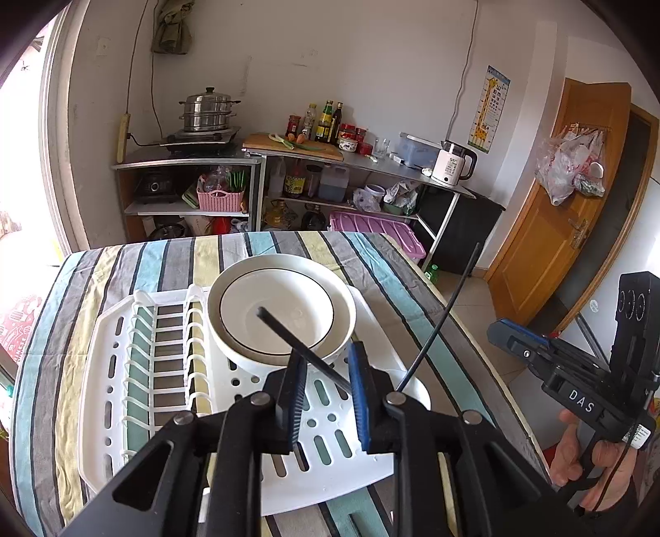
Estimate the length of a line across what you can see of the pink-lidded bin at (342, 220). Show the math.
Actual size ≈ 57.4 cm
Opposite edges: (331, 213), (421, 245)
Apparent size = √((421 - 331)² + (245 - 213)²) = 96 px
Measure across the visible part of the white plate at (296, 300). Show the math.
Actual size ≈ 11.6 cm
Opposite edges: (219, 308), (333, 315)
Apparent size = √((333 - 219)² + (315 - 308)²) = 114 px
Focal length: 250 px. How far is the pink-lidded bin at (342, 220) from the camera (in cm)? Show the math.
Distance from the camera = focal length · actual size / apparent size = 250 · 57.4 / 96 = 149.5 cm
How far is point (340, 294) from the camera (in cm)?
28.2
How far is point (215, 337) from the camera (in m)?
0.210
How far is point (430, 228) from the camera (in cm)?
146.8
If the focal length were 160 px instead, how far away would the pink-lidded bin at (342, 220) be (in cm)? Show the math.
Distance from the camera = focal length · actual size / apparent size = 160 · 57.4 / 96 = 95.7 cm
